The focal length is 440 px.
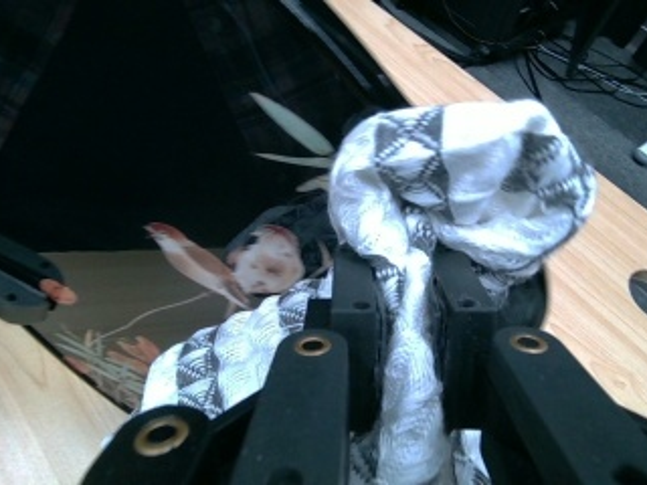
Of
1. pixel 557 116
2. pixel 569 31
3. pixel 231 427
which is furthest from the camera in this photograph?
pixel 569 31

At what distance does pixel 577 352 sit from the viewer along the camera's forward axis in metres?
0.311

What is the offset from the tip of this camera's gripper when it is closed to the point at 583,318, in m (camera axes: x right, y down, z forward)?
(0.186, 0.053, 0.216)

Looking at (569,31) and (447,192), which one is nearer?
(447,192)

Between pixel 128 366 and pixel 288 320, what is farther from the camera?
pixel 128 366

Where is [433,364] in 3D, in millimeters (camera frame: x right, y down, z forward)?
(20, 22, 79)

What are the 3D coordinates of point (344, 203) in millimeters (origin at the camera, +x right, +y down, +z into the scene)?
(4, -8, 86)

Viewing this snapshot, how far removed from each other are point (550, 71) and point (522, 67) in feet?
0.391

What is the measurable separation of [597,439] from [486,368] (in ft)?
0.078

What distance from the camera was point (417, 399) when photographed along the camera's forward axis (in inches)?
3.01

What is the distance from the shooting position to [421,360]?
78mm

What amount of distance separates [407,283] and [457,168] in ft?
0.079

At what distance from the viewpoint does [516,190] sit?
0.083 metres

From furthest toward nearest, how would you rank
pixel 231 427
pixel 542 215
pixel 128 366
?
pixel 128 366 → pixel 542 215 → pixel 231 427

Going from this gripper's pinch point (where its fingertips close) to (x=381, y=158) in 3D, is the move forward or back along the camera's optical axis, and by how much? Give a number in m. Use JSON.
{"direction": "back", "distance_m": 0.030}

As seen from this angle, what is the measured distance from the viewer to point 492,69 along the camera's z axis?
1.577m

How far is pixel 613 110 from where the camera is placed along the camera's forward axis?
154.7 cm

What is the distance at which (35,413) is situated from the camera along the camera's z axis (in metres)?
0.261

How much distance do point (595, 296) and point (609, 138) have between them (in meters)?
1.428

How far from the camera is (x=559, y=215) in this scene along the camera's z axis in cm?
8.2

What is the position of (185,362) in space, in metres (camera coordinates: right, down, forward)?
(-0.030, 0.026, 0.098)

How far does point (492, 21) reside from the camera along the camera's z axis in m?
1.420

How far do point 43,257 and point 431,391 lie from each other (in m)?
0.162

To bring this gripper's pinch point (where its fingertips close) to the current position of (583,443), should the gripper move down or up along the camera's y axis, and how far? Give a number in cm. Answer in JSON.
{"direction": "down", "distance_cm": 1.6}

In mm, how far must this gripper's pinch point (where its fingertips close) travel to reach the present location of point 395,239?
26

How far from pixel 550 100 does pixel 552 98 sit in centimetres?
2.0

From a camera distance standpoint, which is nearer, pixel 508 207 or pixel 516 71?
pixel 508 207
